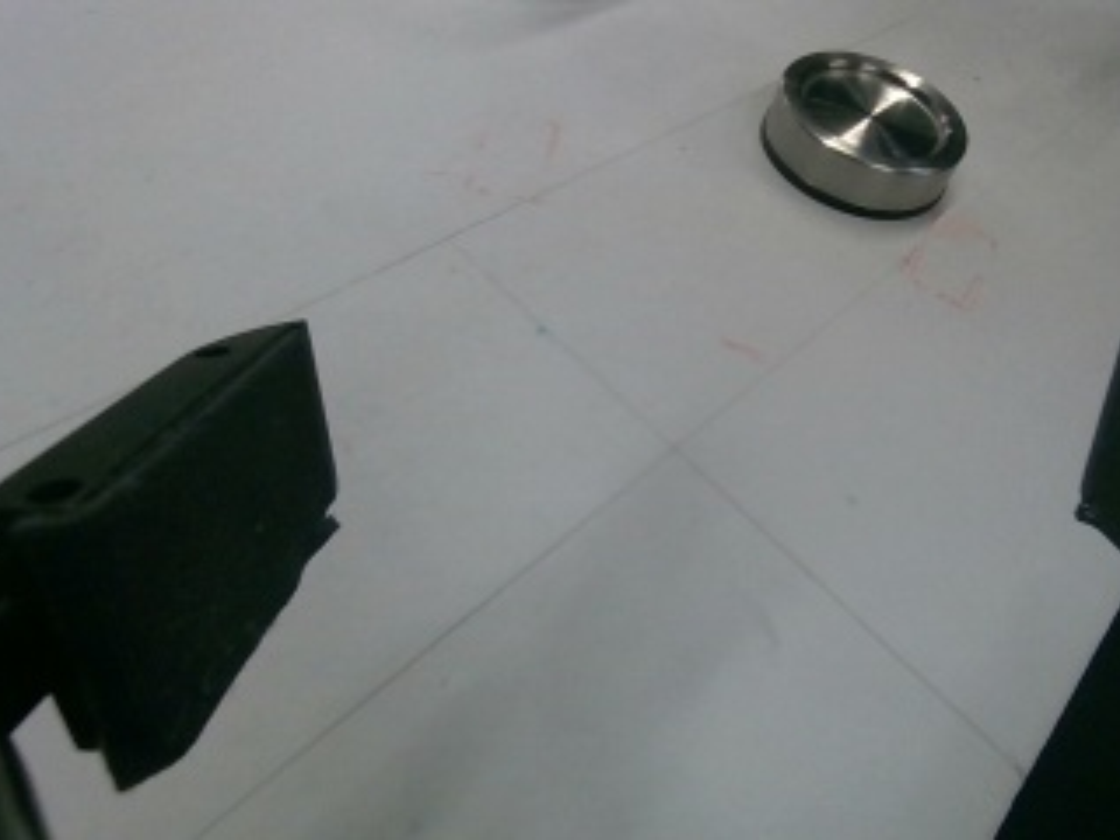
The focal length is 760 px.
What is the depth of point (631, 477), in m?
0.187
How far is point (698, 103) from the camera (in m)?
0.285
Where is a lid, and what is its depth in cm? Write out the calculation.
Position in the image: (862, 131)
Endpoints: (775, 92), (950, 179)
Span in the image = sqrt((950 - 775)^2 + (179 - 92)^2) = 195 px
Physical span: about 6.8 cm
Distance = focal length * physical span / span in the image = 760 * 6.8 / 195 = 26.5 cm
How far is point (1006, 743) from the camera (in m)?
0.168
